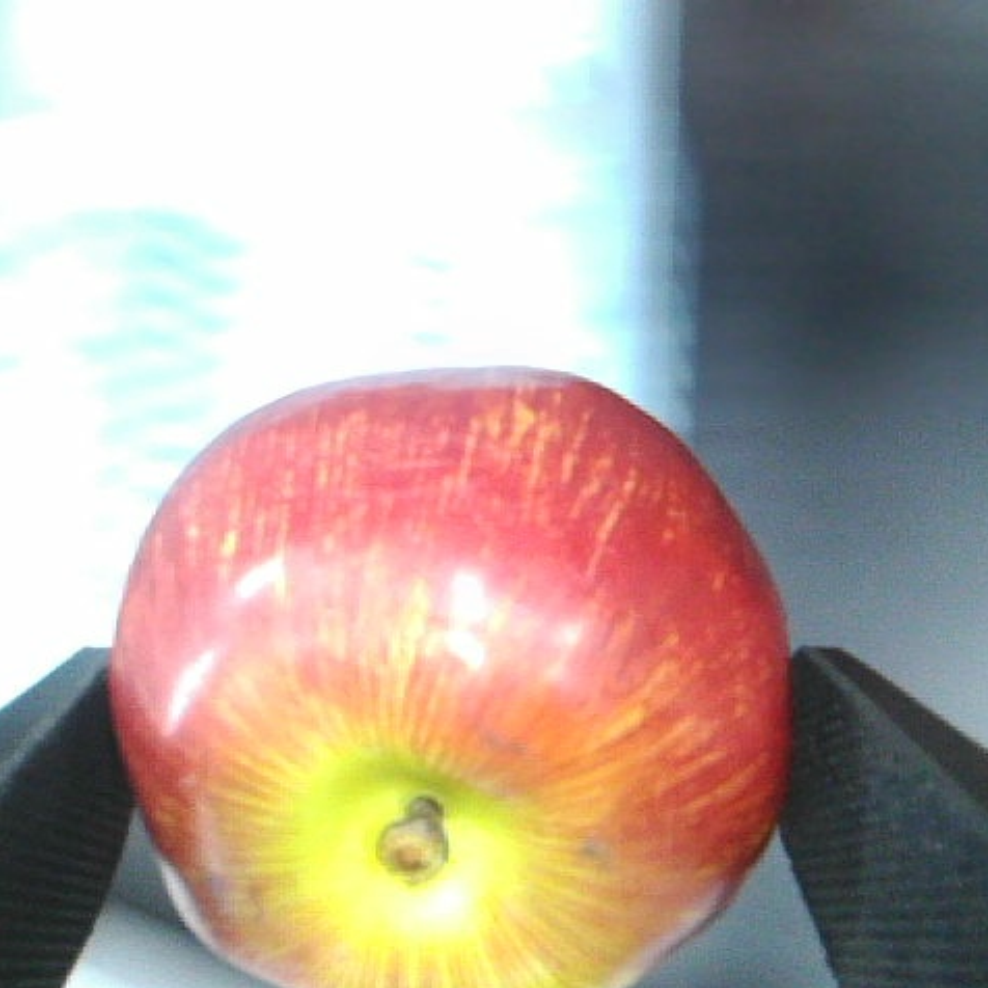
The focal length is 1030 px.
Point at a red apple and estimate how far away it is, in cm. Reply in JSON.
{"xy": [451, 685], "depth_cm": 10.0}
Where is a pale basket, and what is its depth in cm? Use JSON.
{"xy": [316, 248], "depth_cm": 38.1}
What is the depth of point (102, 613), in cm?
32.2
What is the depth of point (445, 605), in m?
0.101
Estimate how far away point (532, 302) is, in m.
0.364
